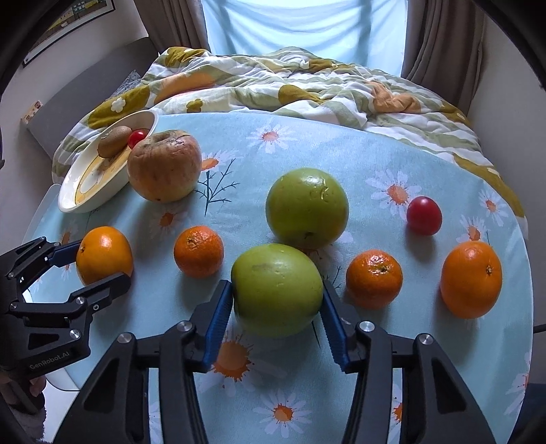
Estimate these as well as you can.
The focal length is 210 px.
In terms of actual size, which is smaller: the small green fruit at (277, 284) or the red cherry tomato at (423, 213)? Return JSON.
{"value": "red cherry tomato"}
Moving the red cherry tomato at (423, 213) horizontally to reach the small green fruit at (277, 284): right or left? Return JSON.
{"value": "left"}
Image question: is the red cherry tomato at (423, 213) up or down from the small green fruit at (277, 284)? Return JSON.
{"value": "up"}
